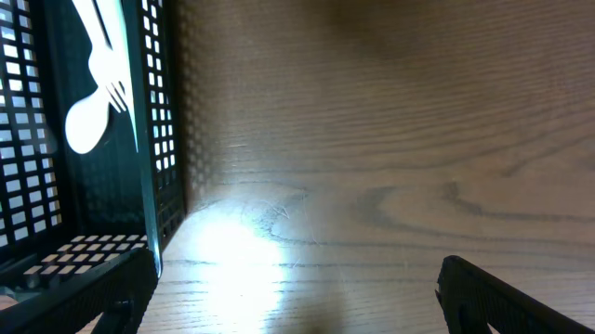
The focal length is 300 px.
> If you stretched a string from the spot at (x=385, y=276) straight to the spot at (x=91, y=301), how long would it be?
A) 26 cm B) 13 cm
A) 26 cm
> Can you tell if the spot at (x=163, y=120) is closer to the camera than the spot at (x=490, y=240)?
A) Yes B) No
A) Yes
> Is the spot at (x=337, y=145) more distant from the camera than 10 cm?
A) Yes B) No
A) Yes
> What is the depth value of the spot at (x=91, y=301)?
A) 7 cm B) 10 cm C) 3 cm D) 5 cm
A) 7 cm
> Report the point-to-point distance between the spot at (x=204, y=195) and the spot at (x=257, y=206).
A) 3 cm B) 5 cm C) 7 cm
B) 5 cm
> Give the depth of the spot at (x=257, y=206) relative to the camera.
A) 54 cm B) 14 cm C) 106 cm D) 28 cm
D) 28 cm
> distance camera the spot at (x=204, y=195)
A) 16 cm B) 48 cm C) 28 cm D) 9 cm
C) 28 cm
